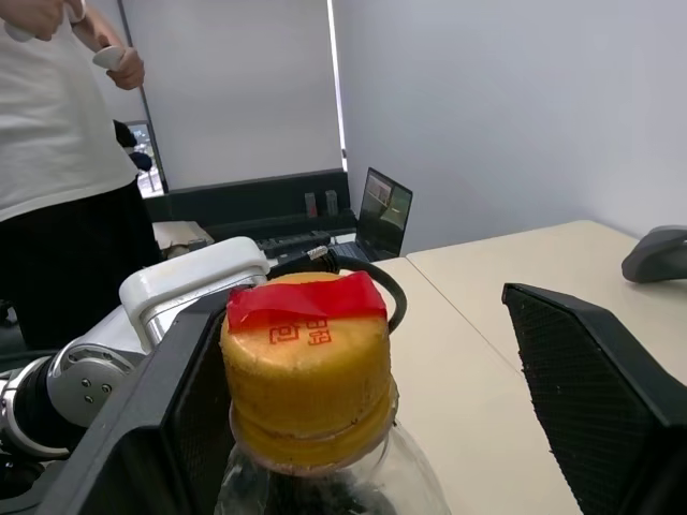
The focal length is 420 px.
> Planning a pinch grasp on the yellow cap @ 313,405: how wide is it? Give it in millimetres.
29mm.
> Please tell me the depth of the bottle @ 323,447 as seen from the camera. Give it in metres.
0.075m.
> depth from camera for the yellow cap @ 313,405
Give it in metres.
0.067m.
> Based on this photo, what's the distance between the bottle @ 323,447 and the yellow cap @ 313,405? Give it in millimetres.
13mm.
